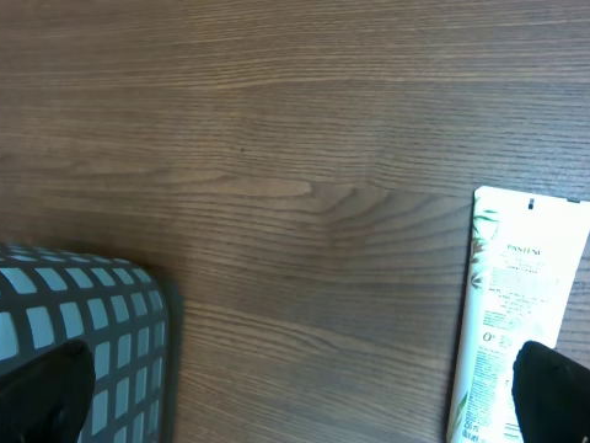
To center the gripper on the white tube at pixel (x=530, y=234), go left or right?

right

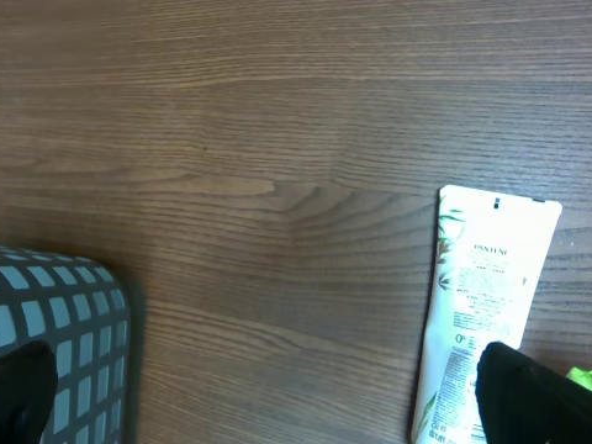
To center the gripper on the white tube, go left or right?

right

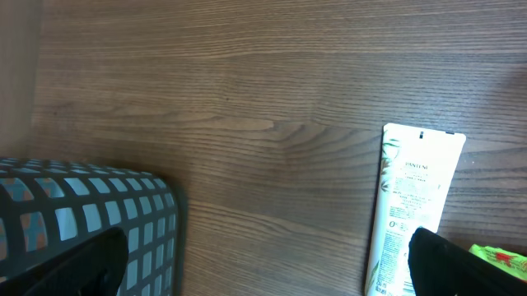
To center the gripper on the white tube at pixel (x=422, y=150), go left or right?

right

